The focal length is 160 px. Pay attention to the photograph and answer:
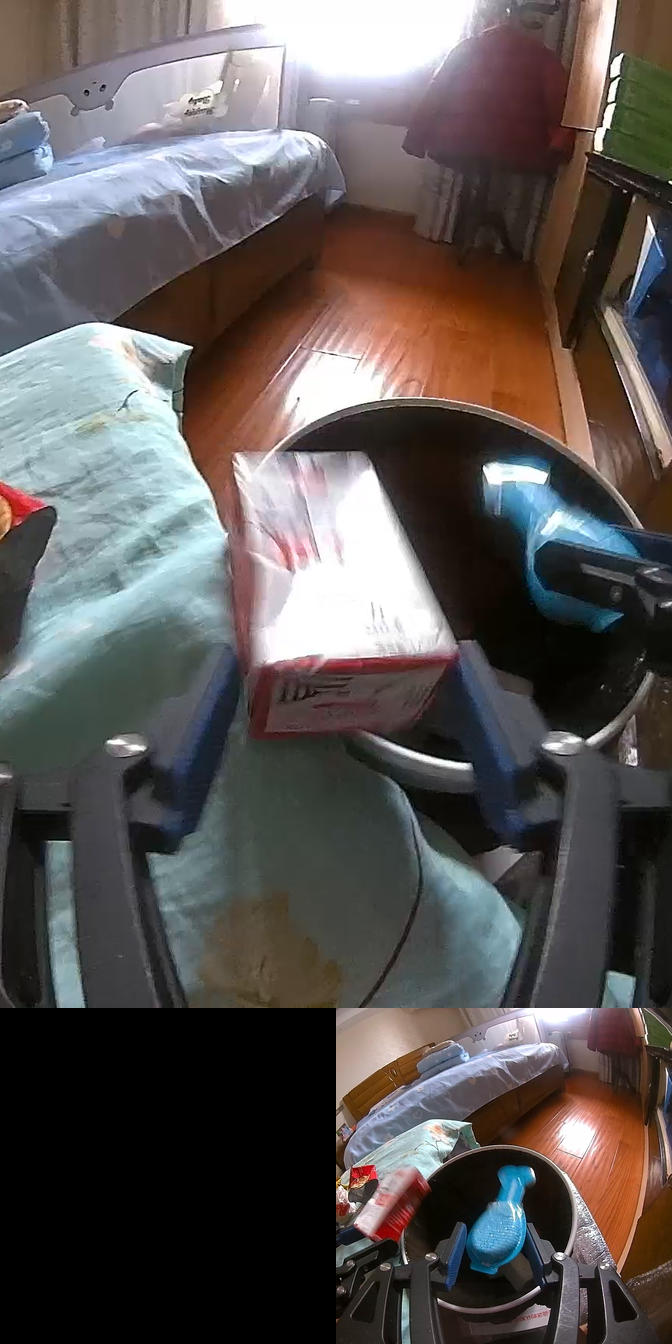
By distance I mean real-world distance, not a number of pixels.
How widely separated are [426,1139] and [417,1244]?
197 millimetres

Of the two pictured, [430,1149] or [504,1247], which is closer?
[504,1247]

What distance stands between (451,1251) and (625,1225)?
2.230 ft

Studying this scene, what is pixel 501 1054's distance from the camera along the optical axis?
77.0 cm

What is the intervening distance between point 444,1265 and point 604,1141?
1.004 meters

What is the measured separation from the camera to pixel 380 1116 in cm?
47.1

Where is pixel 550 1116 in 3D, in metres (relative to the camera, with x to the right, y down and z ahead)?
(0.346, -0.444, 1.086)

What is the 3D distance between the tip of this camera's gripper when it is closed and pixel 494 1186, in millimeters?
127

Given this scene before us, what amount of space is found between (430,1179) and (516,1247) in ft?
0.534

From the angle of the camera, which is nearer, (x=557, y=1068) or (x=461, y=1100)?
(x=461, y=1100)

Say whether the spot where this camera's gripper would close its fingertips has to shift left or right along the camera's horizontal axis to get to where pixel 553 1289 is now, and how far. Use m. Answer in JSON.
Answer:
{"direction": "right", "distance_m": 0.034}

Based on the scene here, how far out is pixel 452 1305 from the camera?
9.5cm

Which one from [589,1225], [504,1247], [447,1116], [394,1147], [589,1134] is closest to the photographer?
[504,1247]

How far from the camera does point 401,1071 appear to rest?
1659mm

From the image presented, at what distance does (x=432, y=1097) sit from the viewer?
55.3cm

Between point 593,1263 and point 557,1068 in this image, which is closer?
point 593,1263

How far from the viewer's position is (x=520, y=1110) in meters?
1.015

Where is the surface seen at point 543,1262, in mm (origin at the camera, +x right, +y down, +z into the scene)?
(21, 44, 71)

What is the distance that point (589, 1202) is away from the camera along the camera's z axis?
0.603m

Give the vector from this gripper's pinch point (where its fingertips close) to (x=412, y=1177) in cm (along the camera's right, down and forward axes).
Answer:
(-8.6, -4.4, 1.9)

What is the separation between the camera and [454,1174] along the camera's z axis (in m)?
0.228

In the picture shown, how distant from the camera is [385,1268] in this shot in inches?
2.13

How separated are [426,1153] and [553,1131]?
2.878 ft

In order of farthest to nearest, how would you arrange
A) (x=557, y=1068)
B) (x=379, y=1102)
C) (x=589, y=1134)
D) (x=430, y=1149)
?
(x=379, y=1102) → (x=557, y=1068) → (x=589, y=1134) → (x=430, y=1149)

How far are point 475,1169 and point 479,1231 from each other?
139 mm

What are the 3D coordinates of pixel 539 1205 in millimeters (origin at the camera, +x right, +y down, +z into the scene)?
(52, 42, 224)

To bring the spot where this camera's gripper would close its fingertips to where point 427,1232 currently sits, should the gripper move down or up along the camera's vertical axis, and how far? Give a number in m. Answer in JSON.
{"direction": "down", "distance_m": 0.033}
